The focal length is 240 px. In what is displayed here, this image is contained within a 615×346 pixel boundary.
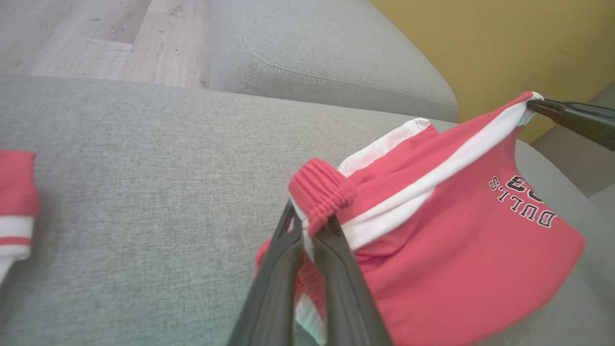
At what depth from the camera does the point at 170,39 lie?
2.914 feet

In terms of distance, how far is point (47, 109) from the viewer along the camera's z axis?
0.145 metres

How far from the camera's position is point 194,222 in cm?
13.4

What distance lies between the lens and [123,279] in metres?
0.107

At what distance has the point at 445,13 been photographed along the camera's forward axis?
0.659 metres

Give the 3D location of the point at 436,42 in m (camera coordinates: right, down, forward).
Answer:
(0.382, -0.422, 0.684)

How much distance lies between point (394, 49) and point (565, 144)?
59.5 centimetres

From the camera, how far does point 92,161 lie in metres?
0.135

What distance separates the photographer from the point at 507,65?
0.525 m

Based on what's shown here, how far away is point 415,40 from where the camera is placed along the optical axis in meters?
0.747

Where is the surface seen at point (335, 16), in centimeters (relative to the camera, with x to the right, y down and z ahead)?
(6.3, -37.7, 51.8)

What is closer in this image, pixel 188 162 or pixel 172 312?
pixel 172 312

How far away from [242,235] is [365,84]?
400mm

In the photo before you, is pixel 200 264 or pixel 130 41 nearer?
pixel 200 264

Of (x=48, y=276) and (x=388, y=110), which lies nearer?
(x=48, y=276)

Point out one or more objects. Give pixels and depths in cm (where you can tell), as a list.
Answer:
- wood floor (96, 38): 75.6 cm
- red elastic waistband (322, 189)

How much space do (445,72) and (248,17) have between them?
55.0 cm

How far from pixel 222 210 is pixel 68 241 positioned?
0.240 feet
